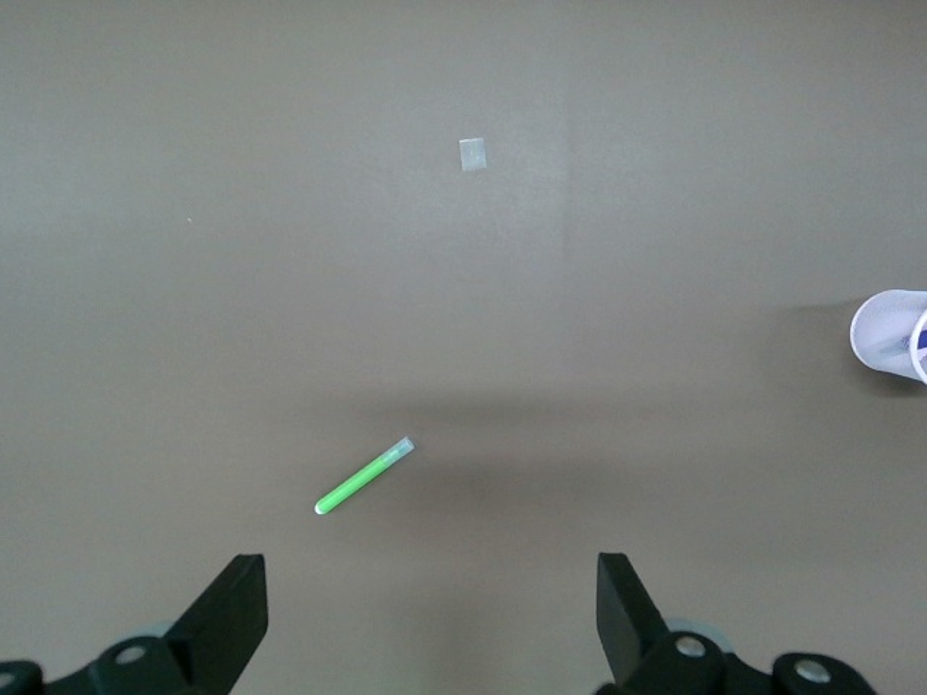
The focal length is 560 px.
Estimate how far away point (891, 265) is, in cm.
54.2
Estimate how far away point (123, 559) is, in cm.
65.8
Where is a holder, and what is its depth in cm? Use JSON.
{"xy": [882, 335], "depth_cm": 51.3}
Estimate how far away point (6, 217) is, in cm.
59.9
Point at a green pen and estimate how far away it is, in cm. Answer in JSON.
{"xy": [365, 478], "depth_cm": 61.0}
